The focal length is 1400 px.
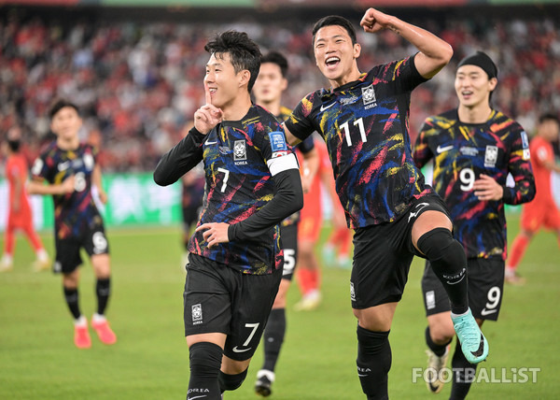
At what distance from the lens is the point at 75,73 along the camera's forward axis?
56.0m

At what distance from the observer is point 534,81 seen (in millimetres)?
57719

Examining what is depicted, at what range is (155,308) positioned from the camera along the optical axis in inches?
835

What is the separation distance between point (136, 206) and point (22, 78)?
523 inches

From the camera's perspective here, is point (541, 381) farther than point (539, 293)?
No

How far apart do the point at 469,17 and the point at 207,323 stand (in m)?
56.4

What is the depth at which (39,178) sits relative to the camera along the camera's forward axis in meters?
17.0

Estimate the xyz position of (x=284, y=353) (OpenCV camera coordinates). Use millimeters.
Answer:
(47, 1729, 15797)

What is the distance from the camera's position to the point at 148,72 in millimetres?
57125

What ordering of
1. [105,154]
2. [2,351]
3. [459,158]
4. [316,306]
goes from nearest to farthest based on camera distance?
[459,158], [2,351], [316,306], [105,154]

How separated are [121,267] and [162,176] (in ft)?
64.8

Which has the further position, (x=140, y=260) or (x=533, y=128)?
(x=533, y=128)

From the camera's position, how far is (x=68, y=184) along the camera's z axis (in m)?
16.5

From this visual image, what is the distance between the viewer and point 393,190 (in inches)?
373

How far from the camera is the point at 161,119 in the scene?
53.3 m

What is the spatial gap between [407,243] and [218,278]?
139 cm

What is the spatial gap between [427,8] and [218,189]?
54.4 metres

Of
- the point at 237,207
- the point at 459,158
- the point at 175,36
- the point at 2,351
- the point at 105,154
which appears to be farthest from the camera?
the point at 175,36

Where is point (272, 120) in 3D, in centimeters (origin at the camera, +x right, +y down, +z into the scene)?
(-5, -52, 912)

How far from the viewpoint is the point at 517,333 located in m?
16.7

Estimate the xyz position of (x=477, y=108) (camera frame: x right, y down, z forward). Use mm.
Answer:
(1668, -769, 11852)

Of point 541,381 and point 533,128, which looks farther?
point 533,128

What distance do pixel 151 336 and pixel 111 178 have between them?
25.1m
